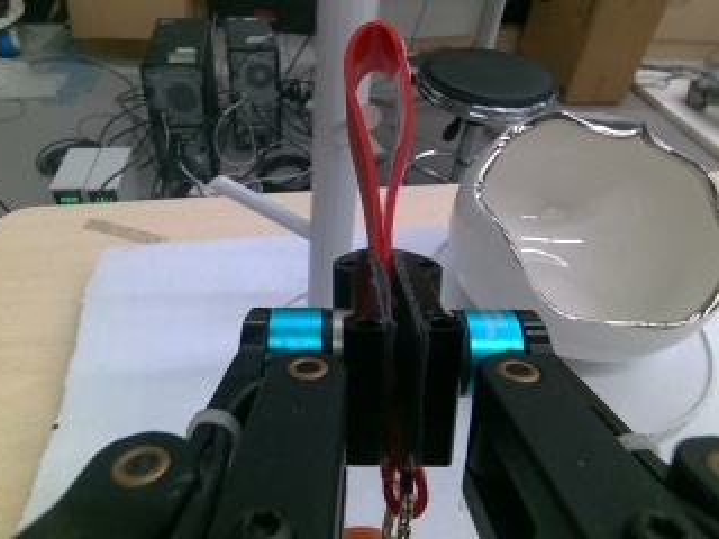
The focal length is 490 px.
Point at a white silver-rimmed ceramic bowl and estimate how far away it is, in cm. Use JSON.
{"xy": [598, 241], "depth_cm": 29.1}
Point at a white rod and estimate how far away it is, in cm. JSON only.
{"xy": [326, 243], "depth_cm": 21.9}
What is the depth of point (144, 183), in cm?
152.1
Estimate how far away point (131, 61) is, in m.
2.216
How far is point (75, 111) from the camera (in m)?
1.876
